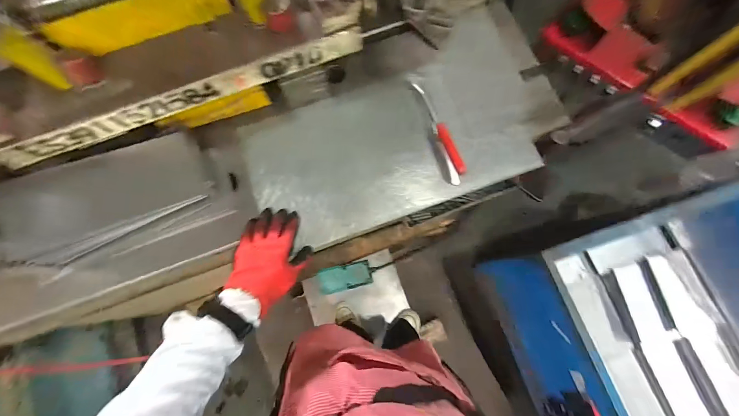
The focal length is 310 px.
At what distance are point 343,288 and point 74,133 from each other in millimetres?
926

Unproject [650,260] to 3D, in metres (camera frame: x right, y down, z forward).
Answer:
(0.983, 0.185, 1.089)

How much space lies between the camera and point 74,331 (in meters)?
1.17

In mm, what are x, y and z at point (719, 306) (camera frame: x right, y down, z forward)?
(1219, 342, 1087)

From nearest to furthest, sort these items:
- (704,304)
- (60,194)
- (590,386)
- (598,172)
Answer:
1. (60,194)
2. (590,386)
3. (704,304)
4. (598,172)

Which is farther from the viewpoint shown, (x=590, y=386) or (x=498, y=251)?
(x=498, y=251)

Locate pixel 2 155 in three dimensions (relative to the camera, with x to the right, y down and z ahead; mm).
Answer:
(-523, -74, 445)

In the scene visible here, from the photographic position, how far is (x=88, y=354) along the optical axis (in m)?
1.21

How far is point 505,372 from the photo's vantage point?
1378mm

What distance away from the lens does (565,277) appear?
129.8 centimetres

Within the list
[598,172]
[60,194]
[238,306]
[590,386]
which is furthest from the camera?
[598,172]

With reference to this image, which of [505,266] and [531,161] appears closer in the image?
[531,161]

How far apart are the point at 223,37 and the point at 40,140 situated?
306 millimetres

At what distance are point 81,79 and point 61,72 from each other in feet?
0.07

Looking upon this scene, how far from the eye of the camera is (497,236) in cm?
152.8

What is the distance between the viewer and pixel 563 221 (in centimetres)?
168.8

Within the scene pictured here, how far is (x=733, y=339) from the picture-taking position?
1.08m

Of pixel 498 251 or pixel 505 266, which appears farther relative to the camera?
pixel 498 251

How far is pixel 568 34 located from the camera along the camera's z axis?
91.4 centimetres

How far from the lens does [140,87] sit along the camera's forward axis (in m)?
0.48

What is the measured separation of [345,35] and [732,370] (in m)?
1.67

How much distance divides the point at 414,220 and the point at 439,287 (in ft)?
2.22

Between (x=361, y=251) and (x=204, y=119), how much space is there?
0.83m
